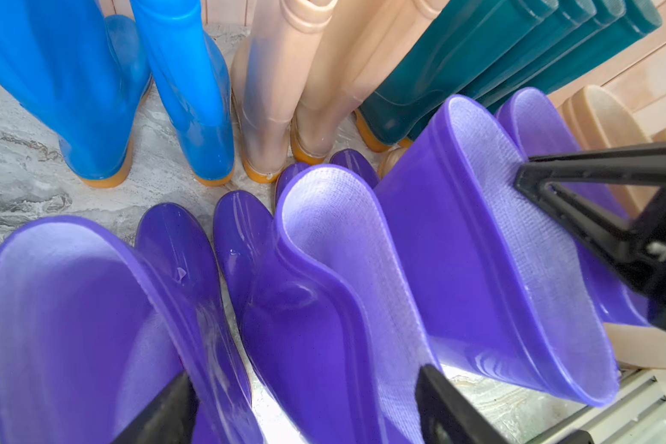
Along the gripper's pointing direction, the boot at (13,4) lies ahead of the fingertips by 0.135 metres.
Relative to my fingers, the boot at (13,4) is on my left.
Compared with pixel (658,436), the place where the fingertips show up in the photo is higher.
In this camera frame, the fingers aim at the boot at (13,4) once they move up.
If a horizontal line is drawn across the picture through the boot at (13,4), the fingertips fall below it.
